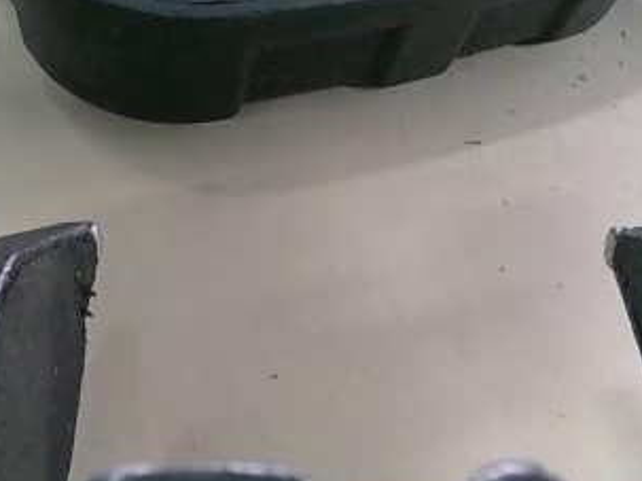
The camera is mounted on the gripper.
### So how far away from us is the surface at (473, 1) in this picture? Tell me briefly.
In camera coordinates, the surface at (473, 1) has a depth of 144mm.

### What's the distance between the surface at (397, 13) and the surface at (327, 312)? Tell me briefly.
Going straight from the surface at (397, 13) to the surface at (327, 312) covers 50mm.

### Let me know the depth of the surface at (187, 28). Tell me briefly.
Looking through the camera, the surface at (187, 28) is about 121mm away.

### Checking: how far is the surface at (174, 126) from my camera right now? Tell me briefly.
The surface at (174, 126) is at a depth of 144mm.

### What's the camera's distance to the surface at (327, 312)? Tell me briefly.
The z-distance from the camera to the surface at (327, 312) is 127mm.

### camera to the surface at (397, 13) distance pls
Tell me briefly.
In camera coordinates, the surface at (397, 13) has a depth of 138mm.

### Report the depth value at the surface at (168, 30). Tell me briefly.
The surface at (168, 30) appears at a camera distance of 121mm.

